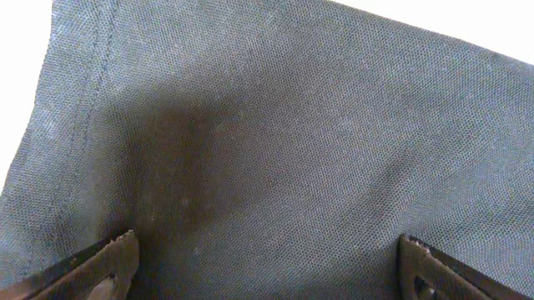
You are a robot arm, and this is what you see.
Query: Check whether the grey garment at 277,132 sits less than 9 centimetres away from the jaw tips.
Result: Yes
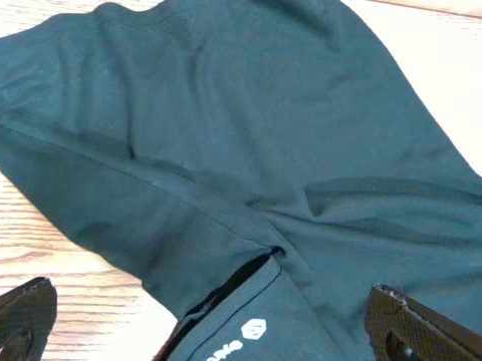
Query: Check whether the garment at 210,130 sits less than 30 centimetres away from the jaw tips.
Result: Yes
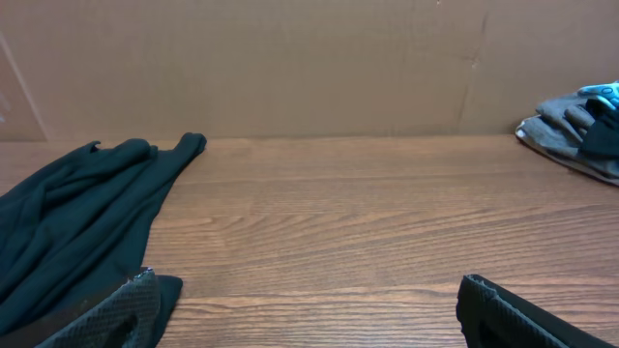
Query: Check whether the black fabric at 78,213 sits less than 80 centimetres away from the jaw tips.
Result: Yes
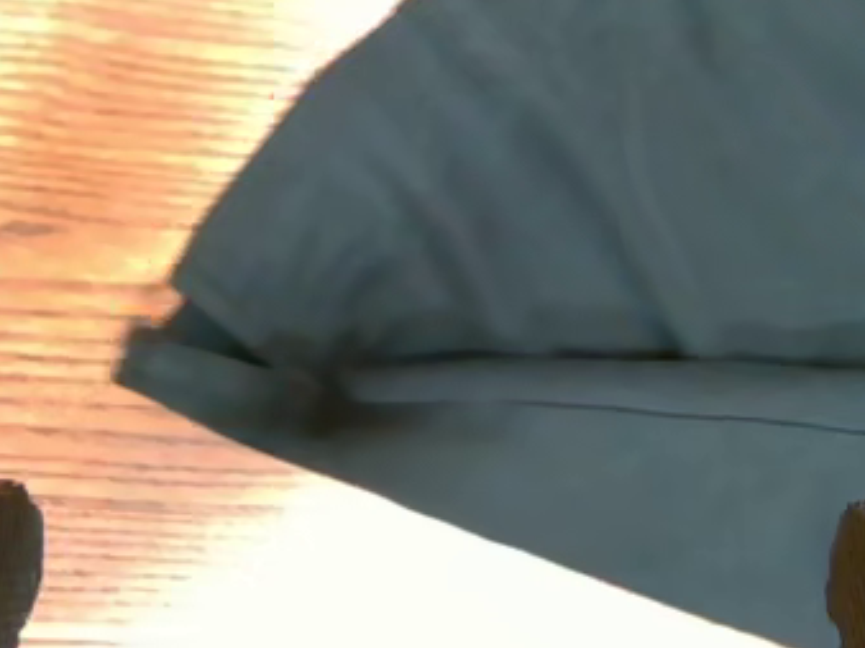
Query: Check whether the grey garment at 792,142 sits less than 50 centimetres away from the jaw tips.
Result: Yes
